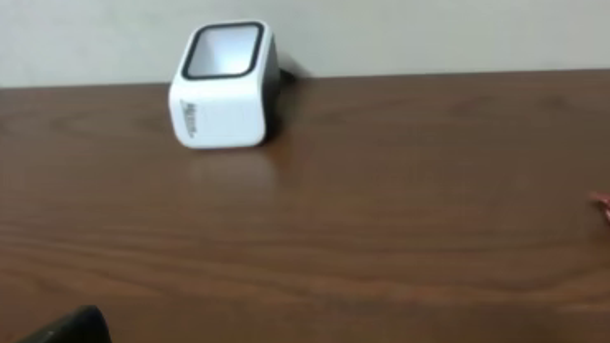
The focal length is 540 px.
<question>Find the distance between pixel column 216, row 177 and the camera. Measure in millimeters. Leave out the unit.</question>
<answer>481</answer>
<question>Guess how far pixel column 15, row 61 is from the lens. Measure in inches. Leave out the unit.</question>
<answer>29</answer>
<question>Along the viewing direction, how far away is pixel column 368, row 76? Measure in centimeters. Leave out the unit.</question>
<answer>62</answer>
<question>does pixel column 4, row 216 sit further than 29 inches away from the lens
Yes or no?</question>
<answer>No.</answer>
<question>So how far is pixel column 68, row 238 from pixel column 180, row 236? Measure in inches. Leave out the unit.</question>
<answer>4</answer>
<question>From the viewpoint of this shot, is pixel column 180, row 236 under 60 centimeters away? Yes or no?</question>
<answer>Yes.</answer>
